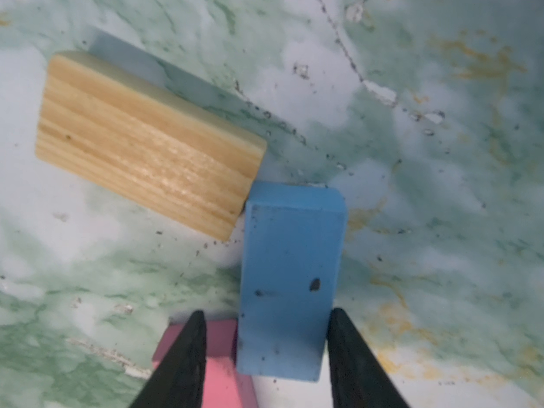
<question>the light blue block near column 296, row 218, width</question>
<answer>0.028 m</answer>
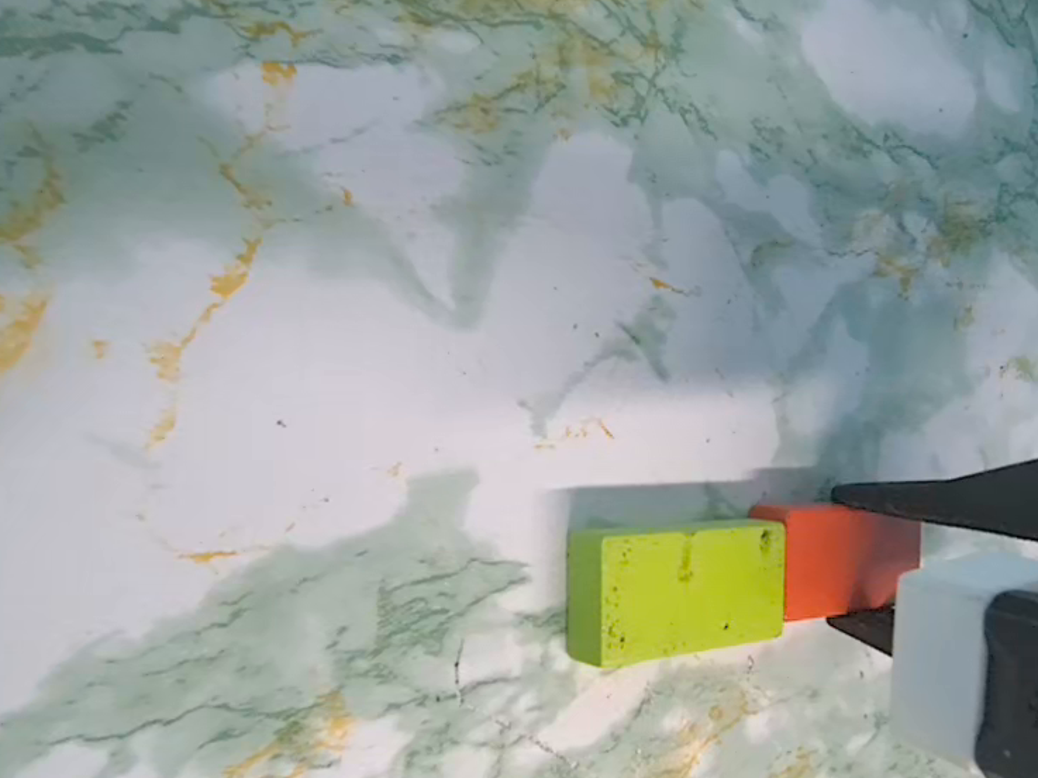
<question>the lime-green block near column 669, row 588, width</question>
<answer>0.029 m</answer>
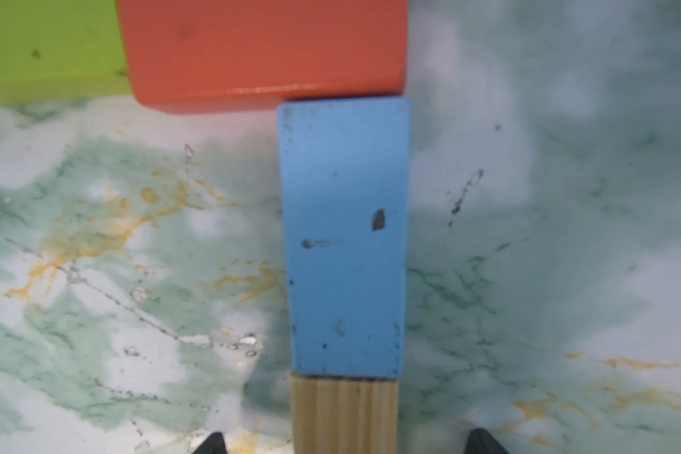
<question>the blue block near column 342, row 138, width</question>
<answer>0.028 m</answer>
